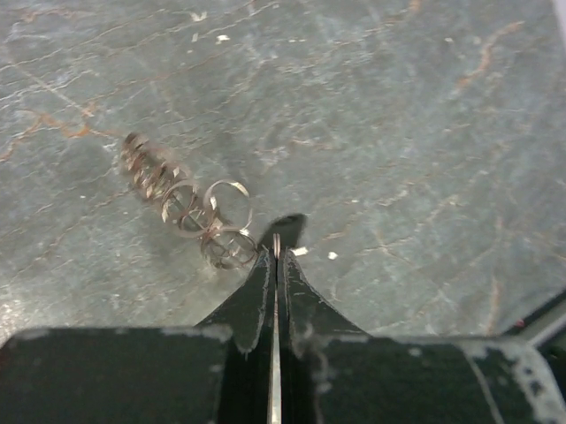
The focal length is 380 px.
Tell me if the spot at column 382, row 370 is beyond 1.8 inches from the camera. Return JSON.
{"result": false}

How far does the camera sit from the spot at column 214, row 242? Answer in inches. Round it. Return JSON.
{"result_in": 11}

From where this photo was taken, how far away is the spot at column 172, row 261? Answer in inches. Round it. Return JSON.
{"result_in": 11}

Find the depth of the spot at column 87, row 158. Answer in inches. Round it. Return JSON.
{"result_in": 10}

